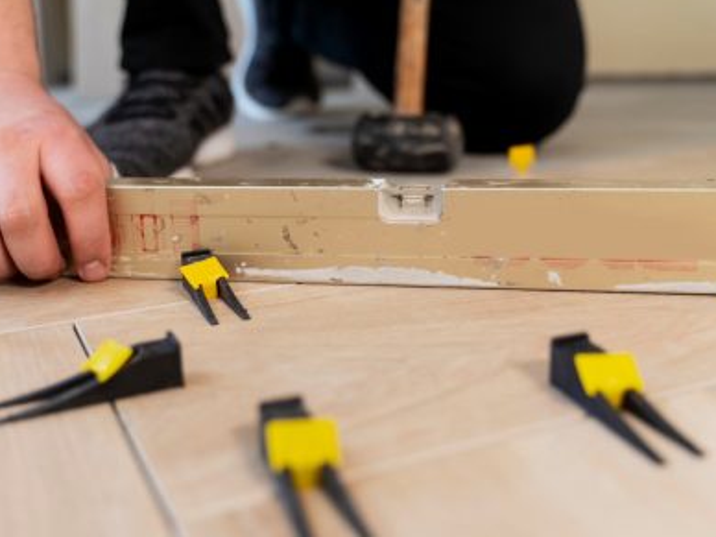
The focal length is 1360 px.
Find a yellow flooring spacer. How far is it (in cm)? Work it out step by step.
Location: (303, 447)
Edges: (264, 440), (340, 454)
Apparent span = sqrt((340 - 264)**2 + (454 - 440)**2) = 77 px
True span ~ 4.2 cm
Distance = focal length * true span / apparent span = 1360 * 4.2 / 77 = 74.2 cm
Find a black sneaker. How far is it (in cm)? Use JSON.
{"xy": [272, 54], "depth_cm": 188.6}
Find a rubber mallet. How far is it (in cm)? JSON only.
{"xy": [412, 65], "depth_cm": 142.4}
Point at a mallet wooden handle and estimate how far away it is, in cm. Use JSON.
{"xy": [414, 24], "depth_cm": 141.0}
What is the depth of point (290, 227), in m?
0.980
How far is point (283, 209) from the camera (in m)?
0.976
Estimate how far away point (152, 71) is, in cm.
132.6
